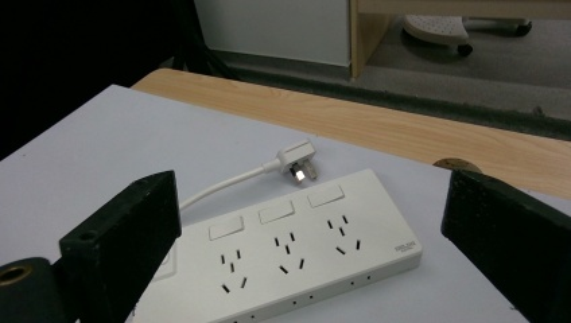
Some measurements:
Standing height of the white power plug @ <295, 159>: 3.5 cm
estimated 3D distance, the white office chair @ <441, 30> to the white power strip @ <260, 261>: 165.7 cm
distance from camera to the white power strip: 21.9 cm
